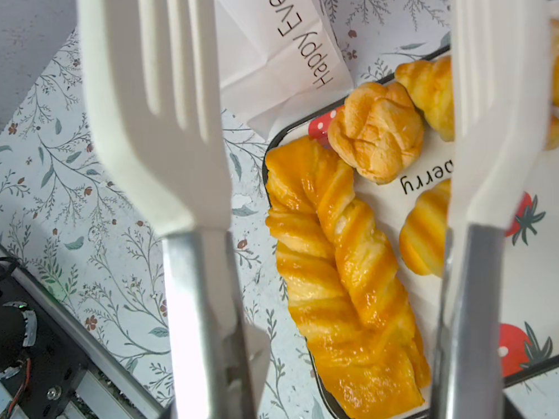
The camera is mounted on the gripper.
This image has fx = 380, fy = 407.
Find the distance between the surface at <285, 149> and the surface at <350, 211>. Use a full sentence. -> The surface at <285, 149> and the surface at <350, 211> are 0.085 m apart.
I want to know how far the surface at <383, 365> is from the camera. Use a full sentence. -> In camera coordinates, the surface at <383, 365> has a depth of 0.277 m.
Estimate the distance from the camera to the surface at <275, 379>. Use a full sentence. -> The surface at <275, 379> sits 0.357 m from the camera.
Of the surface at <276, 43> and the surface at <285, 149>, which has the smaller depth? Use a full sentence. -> Of the surface at <276, 43> and the surface at <285, 149>, the lower depth value goes to the surface at <276, 43>.
